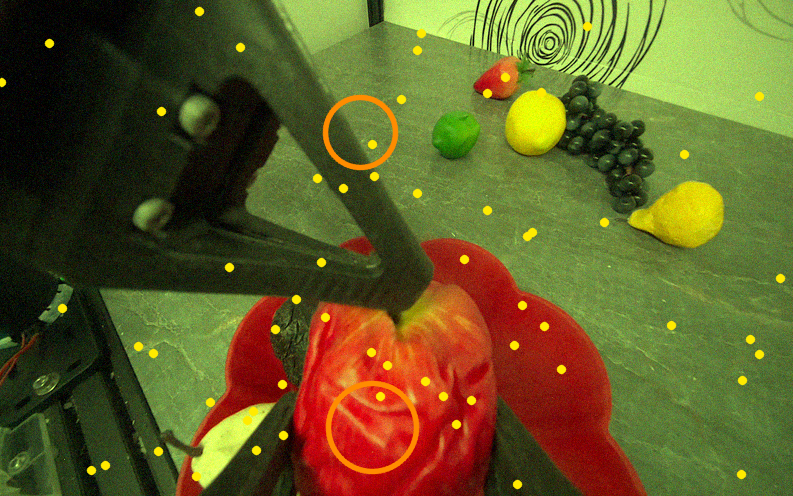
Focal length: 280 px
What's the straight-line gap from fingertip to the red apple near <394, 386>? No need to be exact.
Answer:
36 mm.
